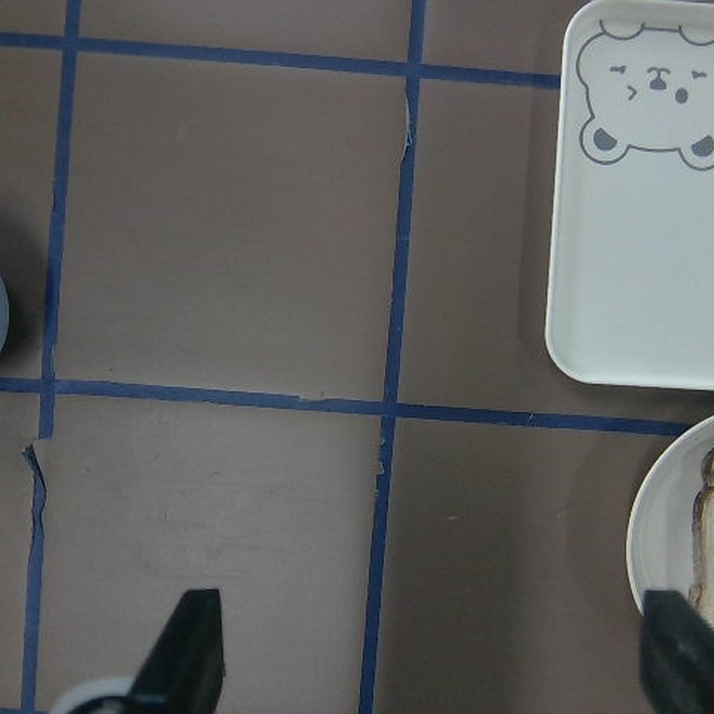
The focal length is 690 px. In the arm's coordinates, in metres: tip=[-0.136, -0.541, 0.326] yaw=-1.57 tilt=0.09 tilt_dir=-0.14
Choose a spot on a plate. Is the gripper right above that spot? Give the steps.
Plate: pixel (661, 516)
Where the gripper would land: (385, 433)
Gap right in the image ~ 0.194 m
Gap up in the image ~ -0.062 m
Image right, in the arm's axes = (cos(yaw), sin(yaw)) = (cos(-1.57), sin(-1.57)) = (0.001, -1.000)
Image up, in the arm's axes = (-sin(yaw), cos(yaw)) = (1.000, 0.001)
Move = gap right * image right + gap up * image up = 0.194 * (0.001, -1.000) + (-0.062) * (1.000, 0.001) = (-0.062, -0.194) m
New position = tip + move = (-0.136, -0.541) + (-0.062, -0.194) = (-0.198, -0.735) m
Length of the move = sqrt((-0.062)**2 + (-0.194)**2) = 0.204 m
Lined up (within 0.02 m)? 0.204 >= 0.02, so no
